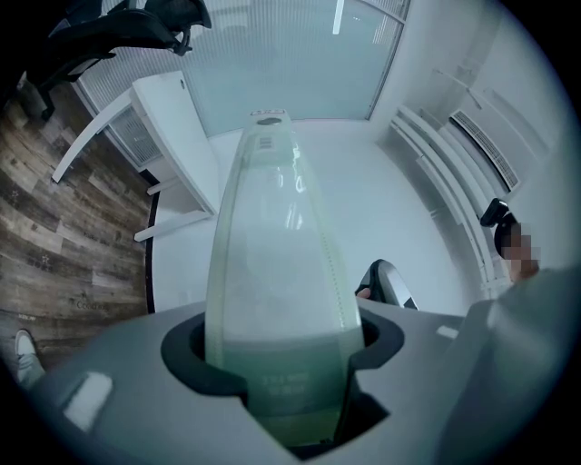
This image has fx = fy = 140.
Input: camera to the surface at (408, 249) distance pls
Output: 880 mm
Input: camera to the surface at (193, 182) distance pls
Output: 552 mm
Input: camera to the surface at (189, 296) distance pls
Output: 676 mm
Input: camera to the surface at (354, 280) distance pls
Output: 787 mm
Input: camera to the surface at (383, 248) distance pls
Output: 873 mm
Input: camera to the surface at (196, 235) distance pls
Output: 816 mm
